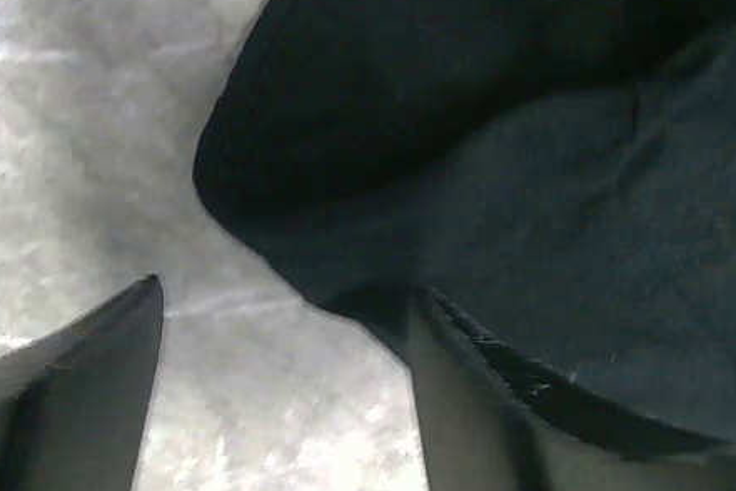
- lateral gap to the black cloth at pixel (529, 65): 5.1 centimeters to the right.
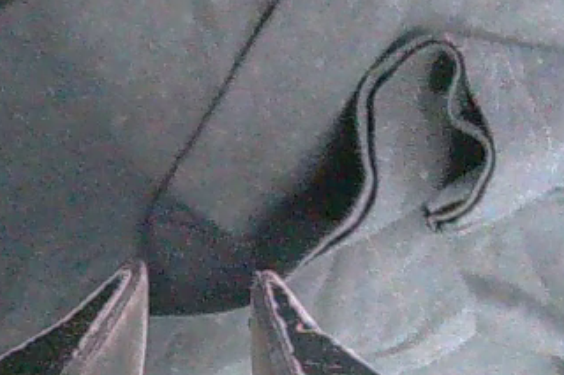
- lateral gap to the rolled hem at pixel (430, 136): 5.4 centimeters to the right.
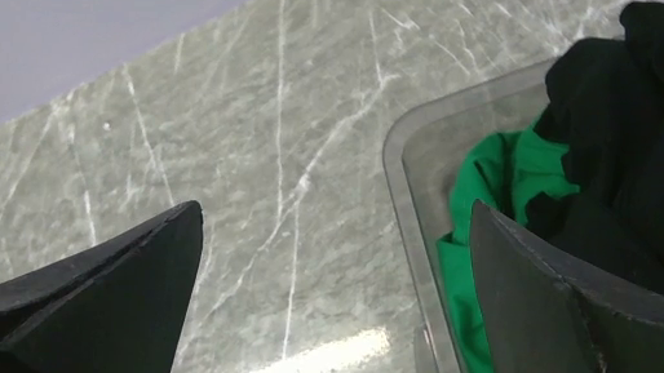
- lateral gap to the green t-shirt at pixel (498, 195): 11.4 centimeters to the right.
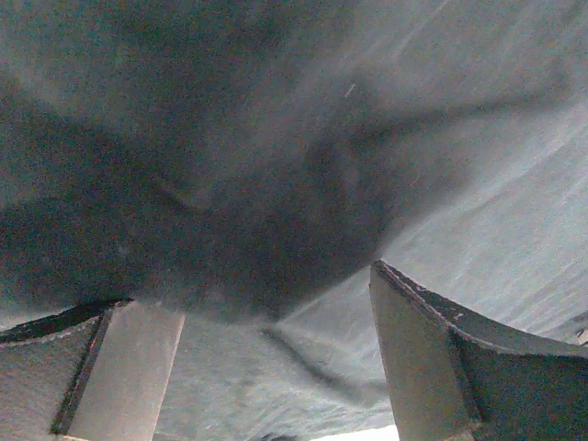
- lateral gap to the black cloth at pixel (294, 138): 0.6 centimeters to the right.
